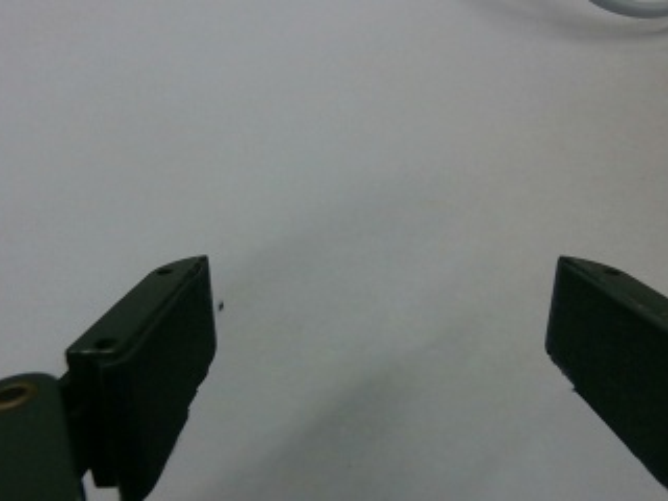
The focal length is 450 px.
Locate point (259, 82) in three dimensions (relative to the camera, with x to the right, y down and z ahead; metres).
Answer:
(-0.038, -0.086, 0.233)

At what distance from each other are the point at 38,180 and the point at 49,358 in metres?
0.089

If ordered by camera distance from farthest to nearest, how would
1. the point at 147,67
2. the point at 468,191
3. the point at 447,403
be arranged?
1. the point at 147,67
2. the point at 468,191
3. the point at 447,403

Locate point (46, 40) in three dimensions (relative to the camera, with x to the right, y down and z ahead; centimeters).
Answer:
(-16.7, -12.3, 26.7)

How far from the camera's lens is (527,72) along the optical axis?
223 millimetres

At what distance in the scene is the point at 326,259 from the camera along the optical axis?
17.3cm

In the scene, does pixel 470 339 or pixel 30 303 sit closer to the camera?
pixel 470 339

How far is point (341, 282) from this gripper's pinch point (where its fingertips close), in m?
0.055

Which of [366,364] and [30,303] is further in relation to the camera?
[30,303]

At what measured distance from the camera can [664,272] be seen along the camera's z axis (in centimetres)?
15.8

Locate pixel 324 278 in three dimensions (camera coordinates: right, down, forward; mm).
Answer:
(-3, 10, 169)

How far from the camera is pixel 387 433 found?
0.140 meters

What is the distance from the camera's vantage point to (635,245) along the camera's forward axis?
6.50 inches

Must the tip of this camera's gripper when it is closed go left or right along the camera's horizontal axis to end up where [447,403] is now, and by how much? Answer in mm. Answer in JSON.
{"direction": "right", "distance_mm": 23}

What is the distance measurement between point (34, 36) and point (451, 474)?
31.8cm

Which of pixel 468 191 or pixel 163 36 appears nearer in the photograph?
pixel 468 191

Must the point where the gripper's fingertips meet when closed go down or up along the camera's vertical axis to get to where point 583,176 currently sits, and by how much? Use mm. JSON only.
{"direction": "up", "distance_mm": 38}

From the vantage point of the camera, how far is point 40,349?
0.163 metres

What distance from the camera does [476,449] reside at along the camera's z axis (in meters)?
0.135

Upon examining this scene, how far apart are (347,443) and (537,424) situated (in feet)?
0.192

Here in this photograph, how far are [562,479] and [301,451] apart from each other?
0.077 meters

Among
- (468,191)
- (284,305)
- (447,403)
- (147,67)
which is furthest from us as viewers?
(147,67)

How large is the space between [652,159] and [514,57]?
0.280 feet

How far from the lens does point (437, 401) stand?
5.63 inches

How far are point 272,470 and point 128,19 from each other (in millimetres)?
269

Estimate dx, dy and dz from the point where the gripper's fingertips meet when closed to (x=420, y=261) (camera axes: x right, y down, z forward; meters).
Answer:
(0.020, -0.003, 0.057)

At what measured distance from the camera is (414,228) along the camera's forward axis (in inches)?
7.00
